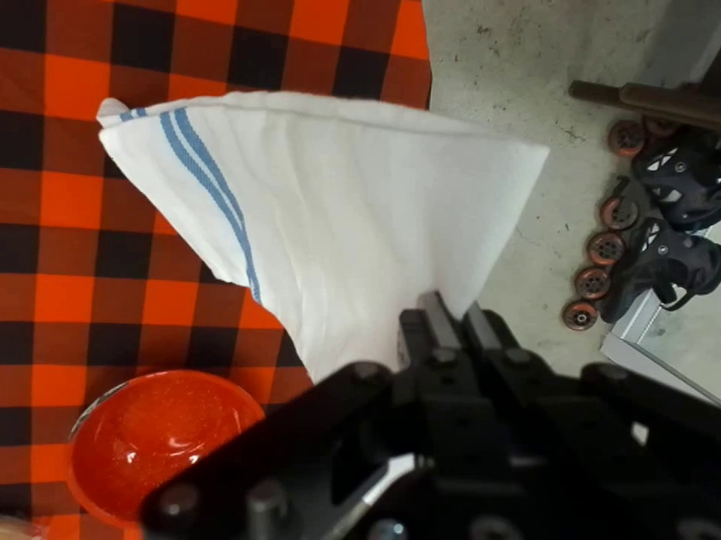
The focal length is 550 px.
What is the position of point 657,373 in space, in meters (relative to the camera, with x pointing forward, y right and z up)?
(1.568, 0.831, -0.290)

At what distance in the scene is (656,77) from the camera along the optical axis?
1.354 metres

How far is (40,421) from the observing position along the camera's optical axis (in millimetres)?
462

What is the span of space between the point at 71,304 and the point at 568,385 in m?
0.415

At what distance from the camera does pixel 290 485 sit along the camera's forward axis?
0.090 meters

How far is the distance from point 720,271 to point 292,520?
1604 millimetres

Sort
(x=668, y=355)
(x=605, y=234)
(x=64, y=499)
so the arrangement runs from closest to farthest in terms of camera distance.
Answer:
1. (x=64, y=499)
2. (x=605, y=234)
3. (x=668, y=355)

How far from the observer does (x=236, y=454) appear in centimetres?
9.4

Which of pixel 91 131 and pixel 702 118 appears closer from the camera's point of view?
pixel 91 131

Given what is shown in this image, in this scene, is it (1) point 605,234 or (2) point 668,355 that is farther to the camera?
(2) point 668,355

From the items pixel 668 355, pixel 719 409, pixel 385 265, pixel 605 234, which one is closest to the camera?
pixel 719 409

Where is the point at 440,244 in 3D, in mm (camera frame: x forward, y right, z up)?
(166, 24, 8)

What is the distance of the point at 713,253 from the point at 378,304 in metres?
1.493

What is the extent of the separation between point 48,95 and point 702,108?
41.18 inches

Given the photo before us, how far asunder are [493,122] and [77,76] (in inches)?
41.66

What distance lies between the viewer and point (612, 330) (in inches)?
61.80

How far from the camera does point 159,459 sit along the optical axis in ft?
1.638

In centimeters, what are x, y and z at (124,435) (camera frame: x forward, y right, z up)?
(48.1, -20.9, -14.7)

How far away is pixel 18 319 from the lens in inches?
16.73

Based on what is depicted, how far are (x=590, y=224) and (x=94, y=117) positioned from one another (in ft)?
4.371

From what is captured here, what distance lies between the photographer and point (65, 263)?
42.0 centimetres

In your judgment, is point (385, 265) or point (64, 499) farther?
point (64, 499)

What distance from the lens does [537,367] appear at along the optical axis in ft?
0.414
